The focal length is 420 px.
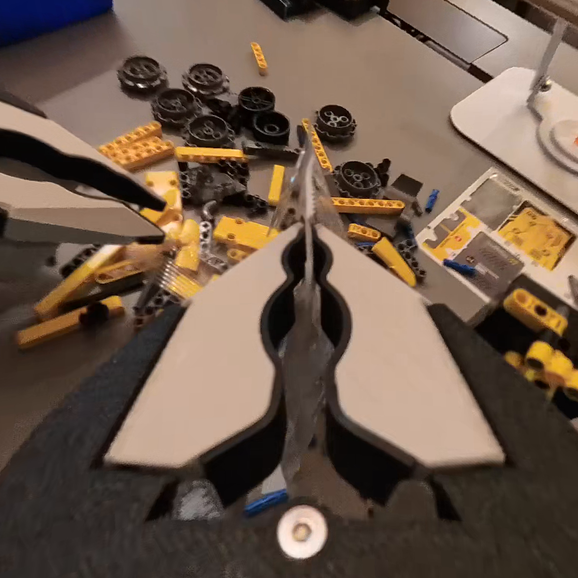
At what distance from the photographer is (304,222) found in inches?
4.93

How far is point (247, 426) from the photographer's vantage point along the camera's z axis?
71 mm

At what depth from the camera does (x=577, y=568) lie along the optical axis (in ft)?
0.170

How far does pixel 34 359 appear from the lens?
240 mm

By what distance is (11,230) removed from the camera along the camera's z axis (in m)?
0.169

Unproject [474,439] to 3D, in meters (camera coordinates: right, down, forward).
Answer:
(0.031, 0.024, 0.067)

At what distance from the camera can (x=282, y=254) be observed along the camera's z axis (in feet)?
0.377

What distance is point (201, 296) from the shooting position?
0.101 m

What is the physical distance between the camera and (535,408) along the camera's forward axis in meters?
0.071

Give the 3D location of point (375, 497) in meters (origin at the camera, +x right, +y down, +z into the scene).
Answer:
(0.016, 0.037, 0.077)

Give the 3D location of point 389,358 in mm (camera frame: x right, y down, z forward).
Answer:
(20, 13, 82)

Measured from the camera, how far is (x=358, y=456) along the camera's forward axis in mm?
73
